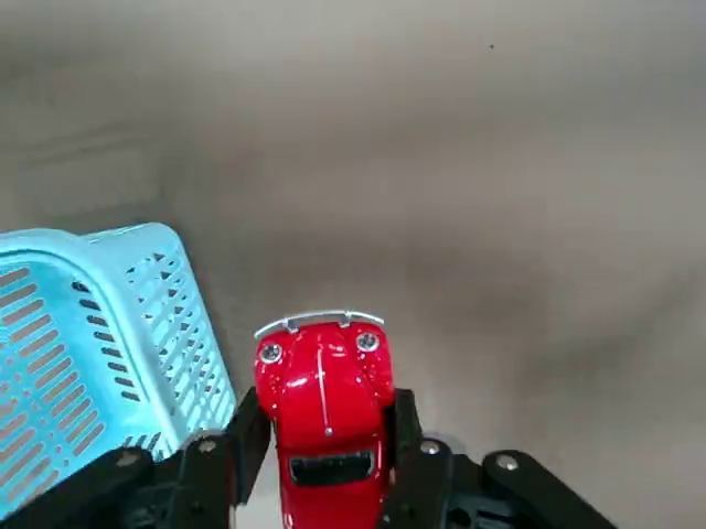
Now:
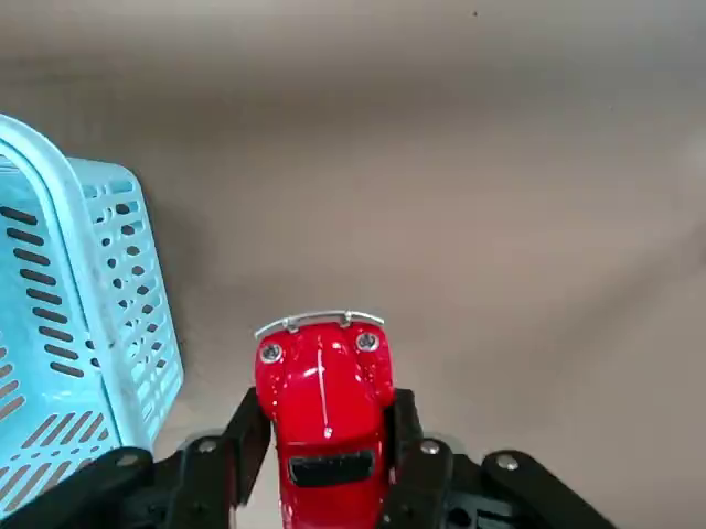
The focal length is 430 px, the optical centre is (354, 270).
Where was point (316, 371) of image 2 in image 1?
moved
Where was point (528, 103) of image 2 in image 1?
[552, 134]
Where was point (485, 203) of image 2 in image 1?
[510, 235]
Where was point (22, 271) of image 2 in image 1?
[89, 318]
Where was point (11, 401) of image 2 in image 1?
[94, 428]
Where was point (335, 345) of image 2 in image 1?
moved
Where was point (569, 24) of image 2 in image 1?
[594, 50]
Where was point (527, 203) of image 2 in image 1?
[553, 232]
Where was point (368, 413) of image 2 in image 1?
moved
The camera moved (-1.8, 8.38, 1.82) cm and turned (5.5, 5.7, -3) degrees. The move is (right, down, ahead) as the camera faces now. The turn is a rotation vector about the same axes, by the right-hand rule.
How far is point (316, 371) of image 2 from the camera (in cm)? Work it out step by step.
Match in image 1: it moved, so can't triangulate
Depth ≈ 13.0 cm
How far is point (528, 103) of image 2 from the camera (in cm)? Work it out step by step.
Match in image 1: (552, 134)
Lens distortion: small
Corrected for the turn = (552, 134) rotated by (-5.5, -5.7, 3) degrees = (504, 191)
Disparity in y = 191 - 103 = 88 px
Pixels from centre = 191 - 270 = -79 px
Depth = (focal length × move down - pixels from centre × move ahead) / disparity = (430 × 8.38 - (-79) × 1.82) / 88 = (3603.4 - (-143.78)) / 88 = 3747.18 / 88 = 42.6 cm
